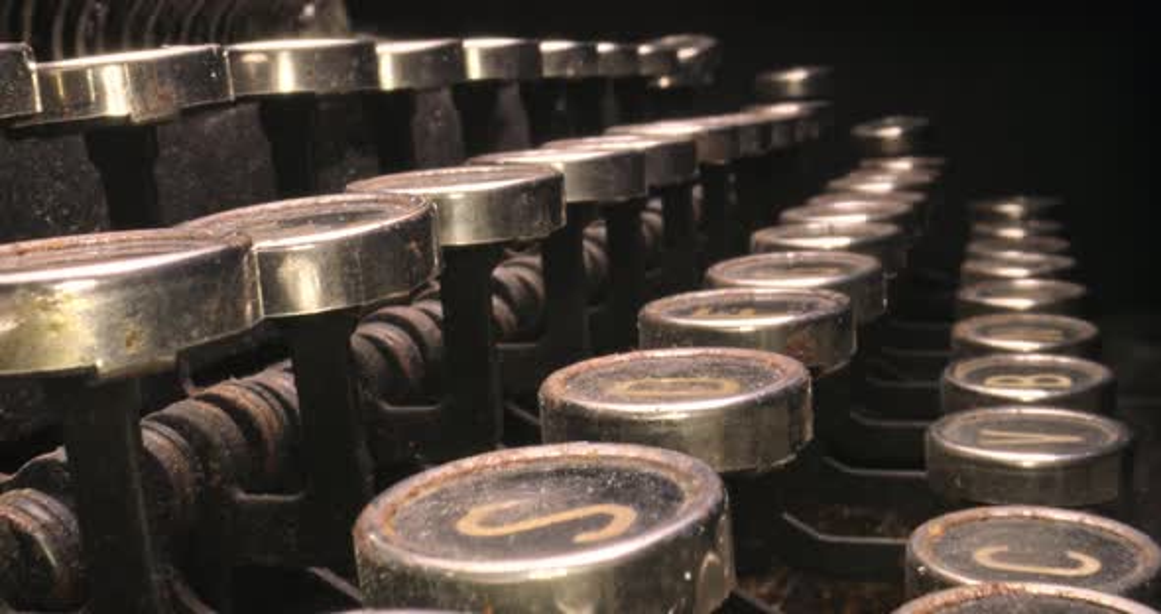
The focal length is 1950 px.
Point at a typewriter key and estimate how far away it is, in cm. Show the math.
Position in the image: (323, 325)
Edges: (327, 561), (335, 195)
Size in pixels = √((335 − 327)² + (561 − 195)²) = 366 px
Physical size ≈ 2.0 cm
Distance = focal length × physical size / size in pixels = 1950 × 2.0 / 366 = 10.7 cm
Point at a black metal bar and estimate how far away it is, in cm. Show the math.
Position in the image: (329, 431)
Edges: (321, 313), (339, 567)
Size in pixels = √((339 − 321)² + (567 − 313)²) = 255 px
Physical size ≈ 1.4 cm
Distance = focal length × physical size / size in pixels = 1950 × 1.4 / 255 = 10.7 cm
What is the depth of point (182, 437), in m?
0.114
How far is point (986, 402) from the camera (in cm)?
13.1
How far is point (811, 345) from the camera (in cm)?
11.9
